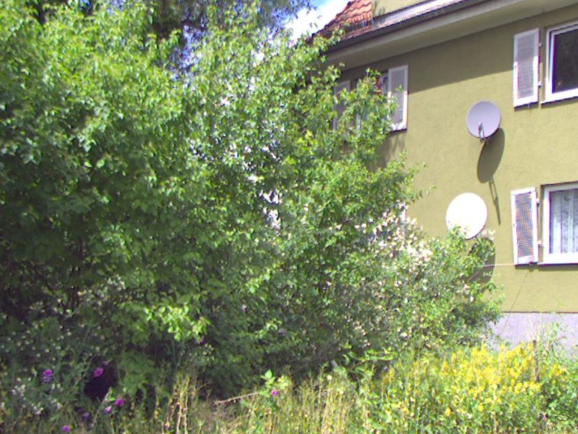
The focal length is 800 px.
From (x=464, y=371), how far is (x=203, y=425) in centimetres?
320

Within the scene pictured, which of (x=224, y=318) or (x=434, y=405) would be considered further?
(x=434, y=405)

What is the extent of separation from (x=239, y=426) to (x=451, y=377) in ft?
8.39

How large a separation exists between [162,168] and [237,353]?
2.33 meters

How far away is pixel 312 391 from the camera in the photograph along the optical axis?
769cm

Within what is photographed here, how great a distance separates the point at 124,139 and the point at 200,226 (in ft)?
3.17

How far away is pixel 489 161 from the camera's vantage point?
1550 cm

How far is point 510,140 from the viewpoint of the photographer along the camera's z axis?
1525 cm

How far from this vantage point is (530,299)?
14605 mm

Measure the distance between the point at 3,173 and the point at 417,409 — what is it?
421 cm

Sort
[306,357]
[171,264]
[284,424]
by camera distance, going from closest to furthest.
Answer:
[284,424] → [171,264] → [306,357]

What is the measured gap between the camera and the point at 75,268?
7.35 metres

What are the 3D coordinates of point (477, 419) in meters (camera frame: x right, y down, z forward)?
(1.84, 1.92, 7.94)

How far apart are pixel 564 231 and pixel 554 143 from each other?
147 cm

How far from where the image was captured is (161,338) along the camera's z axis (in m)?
6.87

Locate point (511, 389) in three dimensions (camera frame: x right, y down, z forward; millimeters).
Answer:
(2381, 1795, 8740)

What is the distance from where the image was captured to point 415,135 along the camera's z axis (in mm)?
16782

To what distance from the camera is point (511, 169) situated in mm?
15171

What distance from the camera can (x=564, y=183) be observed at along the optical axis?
1456 cm

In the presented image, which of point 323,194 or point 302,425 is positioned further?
point 323,194

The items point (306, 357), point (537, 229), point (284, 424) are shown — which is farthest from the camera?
point (537, 229)

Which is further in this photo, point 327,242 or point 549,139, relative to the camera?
point 549,139

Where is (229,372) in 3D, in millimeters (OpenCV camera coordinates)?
(-533, 1332, 7036)
